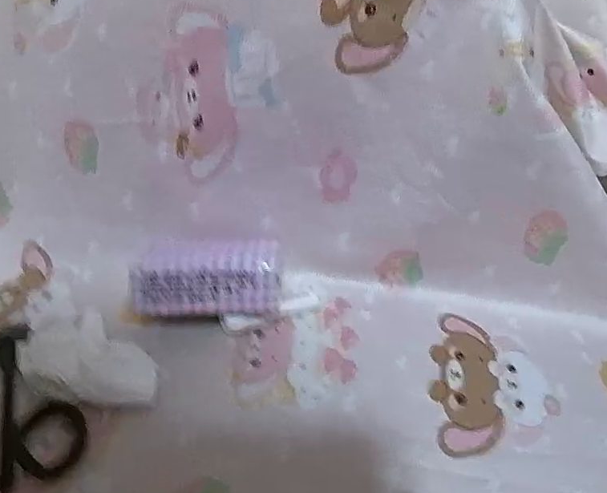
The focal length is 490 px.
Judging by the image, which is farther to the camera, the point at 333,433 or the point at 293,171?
the point at 293,171

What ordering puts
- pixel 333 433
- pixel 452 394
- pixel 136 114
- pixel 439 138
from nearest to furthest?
pixel 333 433
pixel 452 394
pixel 439 138
pixel 136 114

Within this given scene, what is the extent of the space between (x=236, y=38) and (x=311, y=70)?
4.1 centimetres

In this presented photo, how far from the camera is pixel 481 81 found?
21.5 cm

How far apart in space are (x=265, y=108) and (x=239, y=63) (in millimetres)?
28

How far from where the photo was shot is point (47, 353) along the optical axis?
20.7 centimetres

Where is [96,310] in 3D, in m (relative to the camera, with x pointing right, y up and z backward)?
(-0.116, -0.031, -0.258)

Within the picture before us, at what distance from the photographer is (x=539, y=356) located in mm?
238

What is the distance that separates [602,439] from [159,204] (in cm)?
26.5

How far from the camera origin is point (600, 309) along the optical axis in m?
0.256

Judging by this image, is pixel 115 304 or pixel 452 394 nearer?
pixel 452 394

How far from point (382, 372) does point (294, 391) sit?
0.043 meters

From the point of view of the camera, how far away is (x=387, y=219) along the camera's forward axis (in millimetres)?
261

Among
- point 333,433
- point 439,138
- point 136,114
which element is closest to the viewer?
point 333,433

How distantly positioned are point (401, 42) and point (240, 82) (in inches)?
3.19

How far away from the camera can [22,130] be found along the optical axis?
264 mm

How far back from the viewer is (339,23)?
0.223 metres

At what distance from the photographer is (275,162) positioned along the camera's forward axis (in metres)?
0.259

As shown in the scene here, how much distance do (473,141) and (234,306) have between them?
0.141m

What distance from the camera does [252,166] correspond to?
0.857ft

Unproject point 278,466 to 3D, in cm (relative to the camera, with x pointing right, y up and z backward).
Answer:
(-1.0, -8.3, -17.4)

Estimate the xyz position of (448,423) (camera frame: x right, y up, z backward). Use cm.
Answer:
(6.3, -7.4, -19.5)
